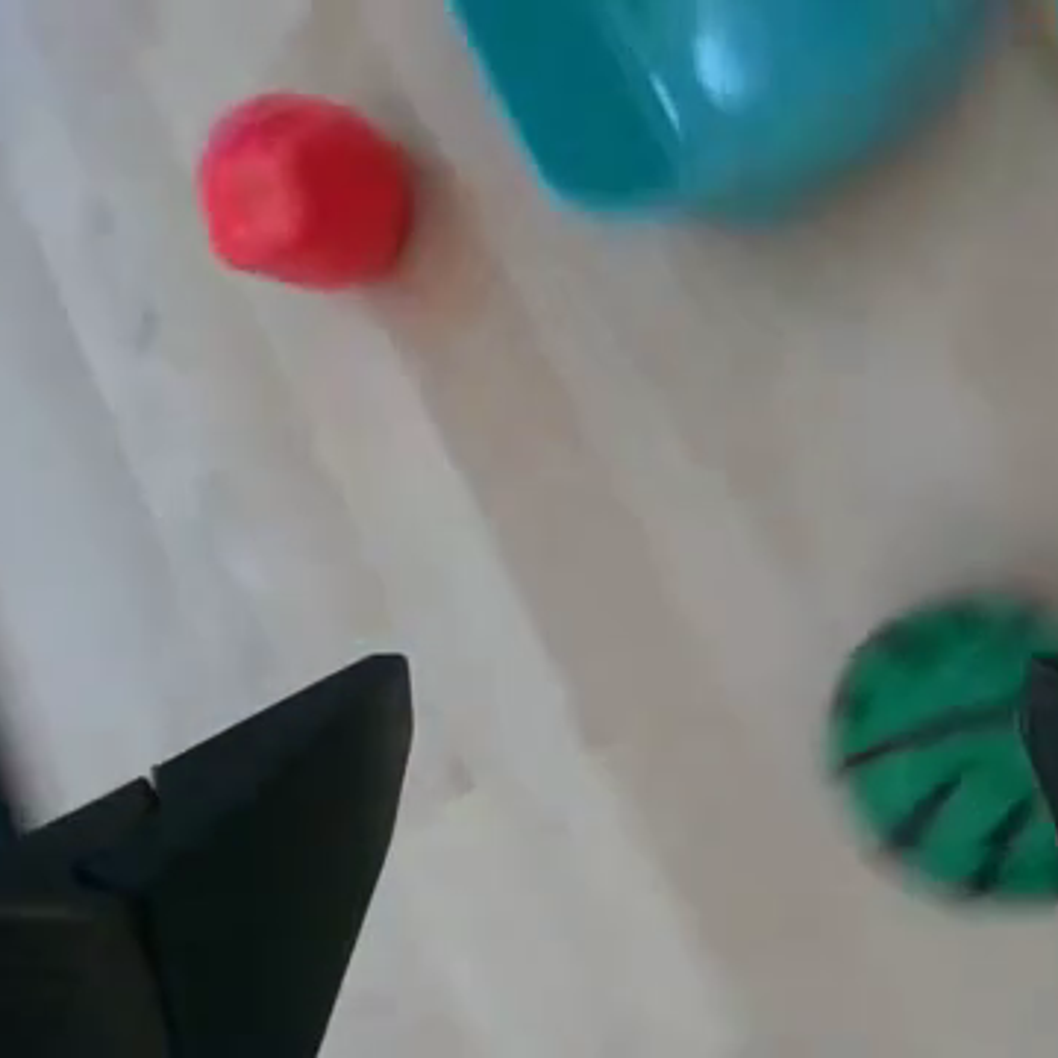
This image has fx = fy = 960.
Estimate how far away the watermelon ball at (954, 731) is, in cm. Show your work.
True size ~ 5.5 cm
Endpoints: (951, 896), (958, 600)
Size in pixels = sqrt((958 - 951)**2 + (896 - 600)**2) = 296 px
Distance from the camera = focal length * true size / size in pixels = 960 * 5.5 / 296 = 17.8 cm
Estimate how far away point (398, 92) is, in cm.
29.8
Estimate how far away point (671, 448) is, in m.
0.255
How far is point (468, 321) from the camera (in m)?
0.287
